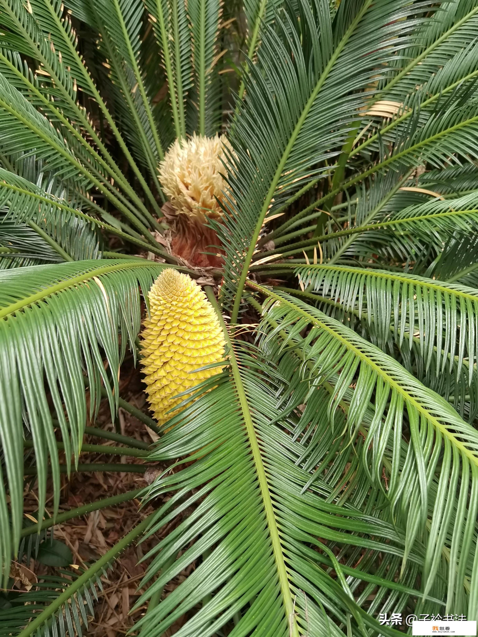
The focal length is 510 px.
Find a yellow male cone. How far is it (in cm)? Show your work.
Location: (178, 341)
Edge pixels: (165, 421), (185, 275)
Size in the image = sqrt((185 - 165)^2 + (421 - 275)^2) = 147 px
Real size ≈ 28.6 cm
Depth = focal length * real size / size in the image = 510 * 28.6 / 147 = 99.2 cm
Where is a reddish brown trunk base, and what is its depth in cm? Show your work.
Location: (195, 243)
Edge pixels: (175, 220), (218, 267)
Size in the image = sqrt((218 - 175)^2 + (267 - 220)^2) = 64 px
Real size ≈ 17.3 cm
Depth = focal length * real size / size in the image = 510 * 17.3 / 64 = 137.9 cm
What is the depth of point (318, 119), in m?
1.00
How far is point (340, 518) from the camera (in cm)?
79.9
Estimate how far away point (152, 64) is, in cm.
162.4
